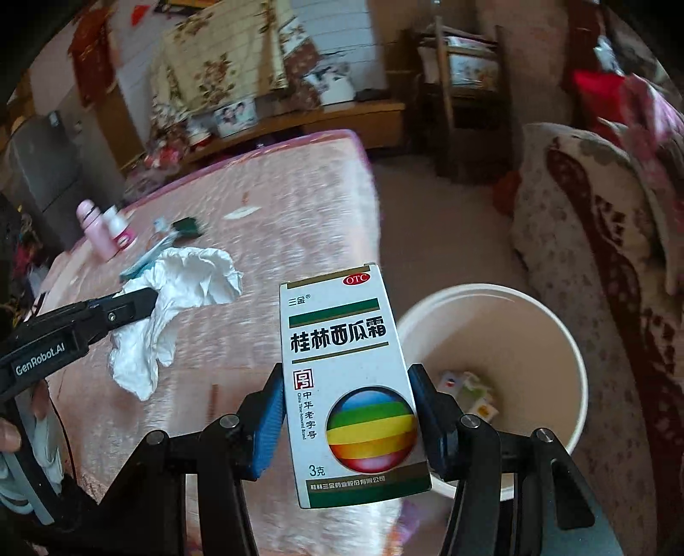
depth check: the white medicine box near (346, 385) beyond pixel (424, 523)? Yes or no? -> no
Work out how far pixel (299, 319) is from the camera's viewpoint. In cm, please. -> roughly 11.2cm
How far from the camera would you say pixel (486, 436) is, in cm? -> roughly 6.3cm
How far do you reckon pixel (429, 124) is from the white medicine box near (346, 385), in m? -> roughly 1.640m
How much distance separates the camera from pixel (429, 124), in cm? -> roughly 122.6cm
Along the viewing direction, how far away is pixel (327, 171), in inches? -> roughly 16.9in
